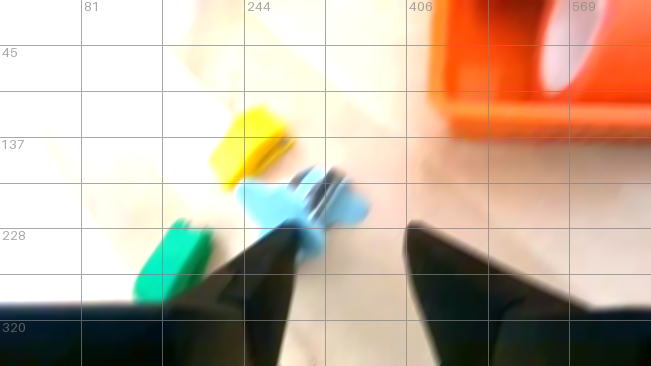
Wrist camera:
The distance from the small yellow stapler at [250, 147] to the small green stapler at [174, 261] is 5.6 cm.
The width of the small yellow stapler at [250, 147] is 2.6 cm.
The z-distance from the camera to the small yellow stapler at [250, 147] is 14.1 cm.
